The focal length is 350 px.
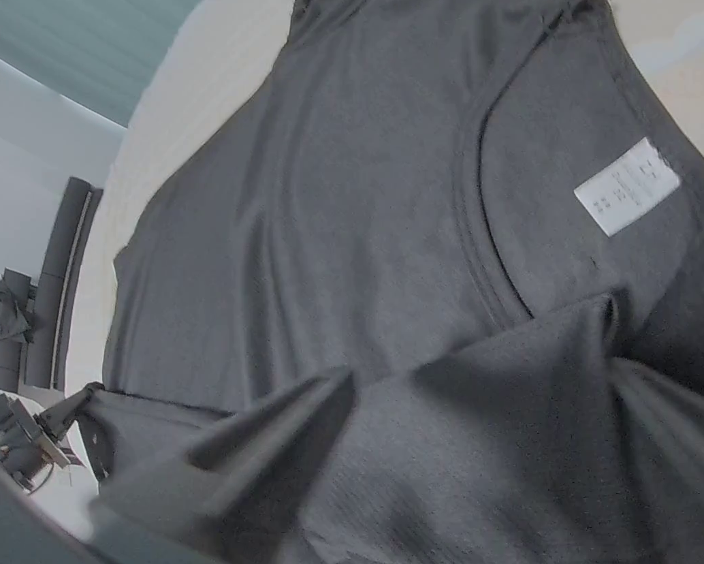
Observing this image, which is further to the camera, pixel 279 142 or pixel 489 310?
pixel 279 142

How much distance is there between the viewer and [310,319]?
0.601 feet

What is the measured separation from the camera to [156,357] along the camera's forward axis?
0.319 meters

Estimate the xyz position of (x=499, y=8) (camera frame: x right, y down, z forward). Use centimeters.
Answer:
(6.5, -13.2, 12.7)

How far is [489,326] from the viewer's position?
0.117 metres

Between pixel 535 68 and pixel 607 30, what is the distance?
0.035 m

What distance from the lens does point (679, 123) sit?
73mm

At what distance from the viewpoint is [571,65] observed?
0.102m

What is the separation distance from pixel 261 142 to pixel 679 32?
0.887 ft

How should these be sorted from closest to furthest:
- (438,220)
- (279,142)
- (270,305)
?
(438,220) → (270,305) → (279,142)

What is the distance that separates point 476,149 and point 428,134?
0.092 feet

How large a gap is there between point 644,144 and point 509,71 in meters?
0.069

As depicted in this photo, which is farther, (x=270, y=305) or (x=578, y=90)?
(x=270, y=305)

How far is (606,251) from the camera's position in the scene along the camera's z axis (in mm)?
90

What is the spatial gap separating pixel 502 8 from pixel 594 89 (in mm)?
72

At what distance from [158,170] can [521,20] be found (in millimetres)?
541

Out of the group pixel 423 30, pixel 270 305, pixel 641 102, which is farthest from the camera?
pixel 270 305

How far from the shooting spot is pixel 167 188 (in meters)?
0.401

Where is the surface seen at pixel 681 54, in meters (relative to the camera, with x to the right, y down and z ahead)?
(0.114, -0.077, 0.071)

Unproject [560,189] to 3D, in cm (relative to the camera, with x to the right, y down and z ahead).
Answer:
(7.1, -3.0, 10.4)

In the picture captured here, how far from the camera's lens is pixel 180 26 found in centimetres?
148.7

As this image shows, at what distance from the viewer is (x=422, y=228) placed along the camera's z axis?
143 millimetres

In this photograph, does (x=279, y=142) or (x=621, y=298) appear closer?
(x=621, y=298)
